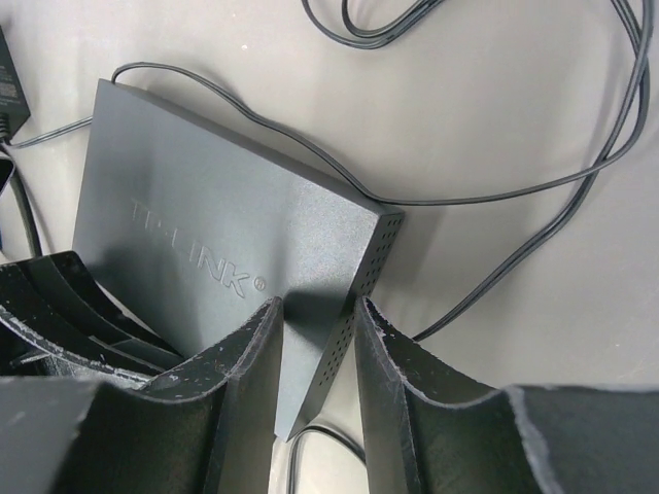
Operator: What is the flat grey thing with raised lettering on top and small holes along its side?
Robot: It is a TP-LINK device in a metal case, probably a network switch.
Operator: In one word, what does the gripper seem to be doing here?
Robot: Grasping
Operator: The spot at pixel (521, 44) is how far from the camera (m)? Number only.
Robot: 0.124
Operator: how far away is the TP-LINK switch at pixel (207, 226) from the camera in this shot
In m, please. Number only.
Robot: 0.173
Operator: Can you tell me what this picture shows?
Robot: A dark two-fingered gripper is positioned at the edge of a grey TP-LINK box lying on a pale surface among several dark cables.
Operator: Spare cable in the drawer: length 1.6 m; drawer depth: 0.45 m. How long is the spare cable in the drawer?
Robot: The spare cable is 1.6 m long.
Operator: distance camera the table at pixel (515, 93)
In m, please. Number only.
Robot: 0.127
